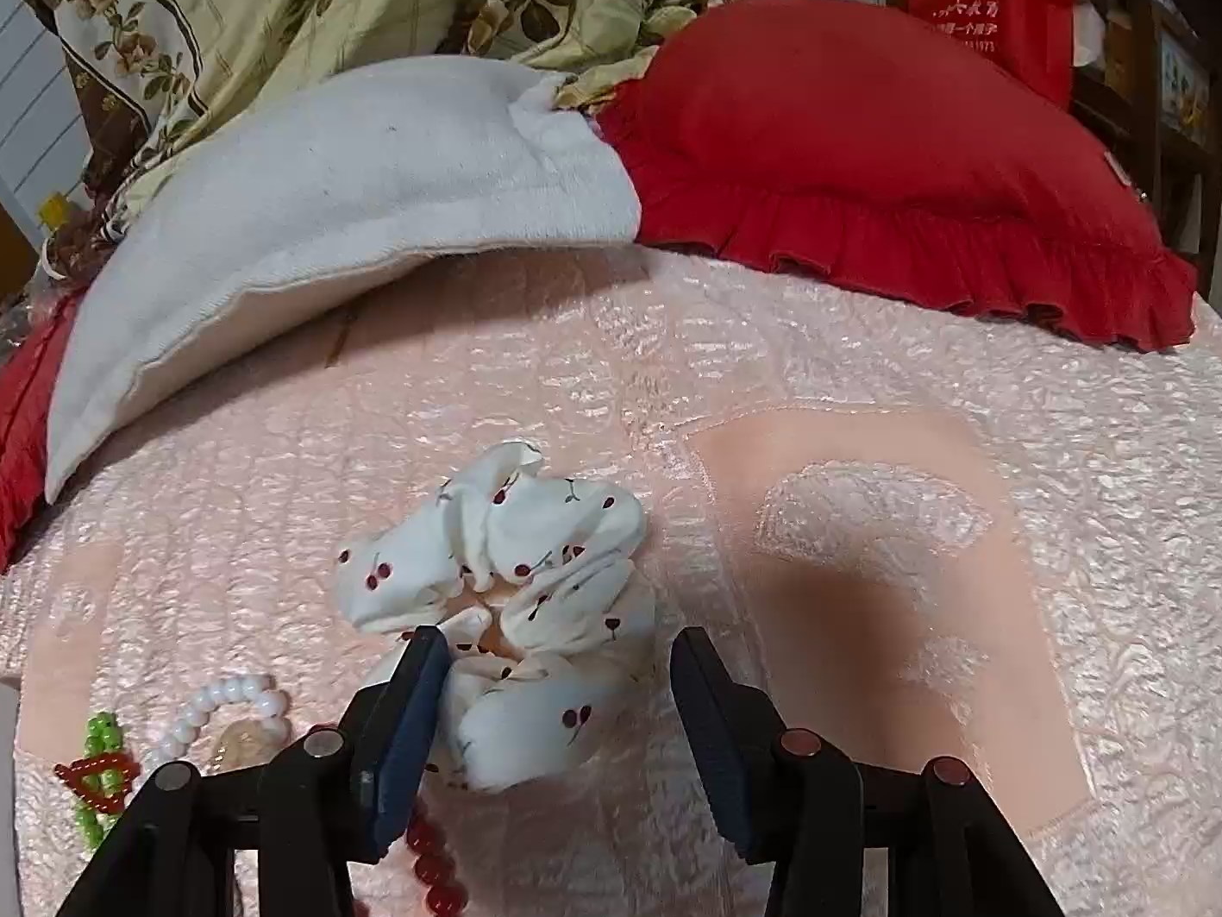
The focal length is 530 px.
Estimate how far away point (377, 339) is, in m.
0.241
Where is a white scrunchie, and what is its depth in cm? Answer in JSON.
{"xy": [528, 705], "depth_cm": 9.5}
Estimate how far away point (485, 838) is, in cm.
11.9
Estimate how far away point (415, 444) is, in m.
0.196
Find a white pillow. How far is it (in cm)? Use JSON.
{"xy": [322, 194], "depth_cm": 17.1}
